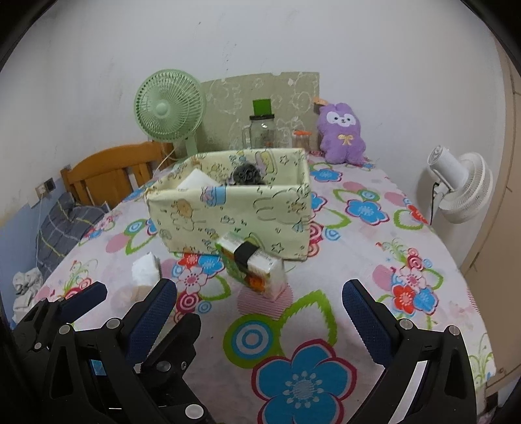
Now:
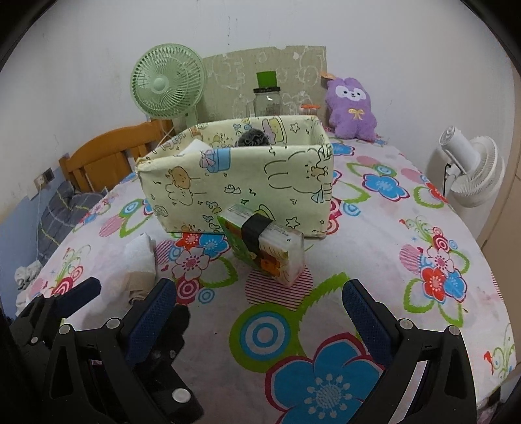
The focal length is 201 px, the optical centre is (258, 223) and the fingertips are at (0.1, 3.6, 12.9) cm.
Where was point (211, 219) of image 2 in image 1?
[209, 243]
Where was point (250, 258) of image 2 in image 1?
[241, 277]
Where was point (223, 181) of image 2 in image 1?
[219, 213]
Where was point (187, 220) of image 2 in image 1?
[188, 243]
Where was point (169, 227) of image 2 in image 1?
[172, 248]
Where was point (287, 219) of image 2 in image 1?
[272, 245]
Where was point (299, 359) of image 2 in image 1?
[279, 359]
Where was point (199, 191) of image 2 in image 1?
[199, 220]
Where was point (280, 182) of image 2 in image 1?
[267, 215]
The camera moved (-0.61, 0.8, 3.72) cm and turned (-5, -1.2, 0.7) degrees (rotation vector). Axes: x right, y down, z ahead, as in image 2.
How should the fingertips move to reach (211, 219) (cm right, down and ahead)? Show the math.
In image 1: (209, 243)
Lens distortion: small
Without the rotation = (209, 243) rotated by (5, 1.2, -0.7) degrees = (214, 226)
Parallax in y = 226 - 219 = 7 px, too small to triangulate
Depth by eye ≈ 20.2 cm
Right of the camera ≈ -4.9 cm
Down from the camera ≈ -0.5 cm
Offset = (right, down, depth) - fingertips = (-4.9, -0.5, 20.2) - (0.1, 3.6, 12.9) = (-5.0, -4.1, 7.3) cm
Between the fingers? no
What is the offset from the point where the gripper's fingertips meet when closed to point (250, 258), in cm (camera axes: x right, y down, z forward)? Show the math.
In image 1: (241, 277)
Lens distortion: small
Without the rotation = (241, 277) rotated by (5, 1.2, -0.7) degrees = (246, 259)
Parallax in x = 246 - 250 = -4 px, too small to triangulate
Depth by eye ≈ 16.7 cm
Right of the camera = (x - centre x) · depth / focal length = (250 - 258) · 16.7 / 201 = -0.7 cm
Down from the camera = (y - centre y) · depth / focal length = (258 - 223) · 16.7 / 201 = 2.9 cm
Offset = (right, down, depth) - fingertips = (-0.7, 2.9, 16.7) - (0.1, 3.6, 12.9) = (-0.8, -0.7, 3.8) cm
Between the fingers? no
